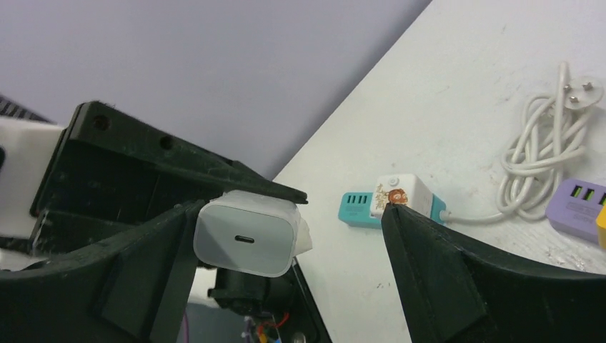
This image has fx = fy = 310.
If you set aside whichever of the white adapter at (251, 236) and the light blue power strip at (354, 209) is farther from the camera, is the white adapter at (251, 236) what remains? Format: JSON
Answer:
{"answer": "yes"}
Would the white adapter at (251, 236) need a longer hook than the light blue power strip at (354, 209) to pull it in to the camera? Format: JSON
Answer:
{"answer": "no"}
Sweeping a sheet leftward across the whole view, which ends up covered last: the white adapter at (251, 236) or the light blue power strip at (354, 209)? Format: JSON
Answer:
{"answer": "the white adapter"}
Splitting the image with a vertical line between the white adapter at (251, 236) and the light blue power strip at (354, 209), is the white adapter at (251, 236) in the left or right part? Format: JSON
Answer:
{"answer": "left"}
